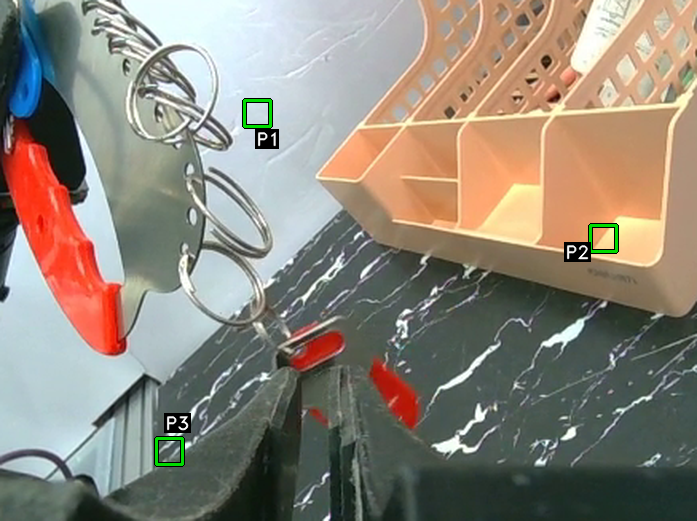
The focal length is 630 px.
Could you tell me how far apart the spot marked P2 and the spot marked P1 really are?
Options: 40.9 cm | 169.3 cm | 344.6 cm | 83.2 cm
40.9 cm
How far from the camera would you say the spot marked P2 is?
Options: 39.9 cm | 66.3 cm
39.9 cm
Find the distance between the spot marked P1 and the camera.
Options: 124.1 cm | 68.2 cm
68.2 cm
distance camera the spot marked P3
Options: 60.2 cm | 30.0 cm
60.2 cm
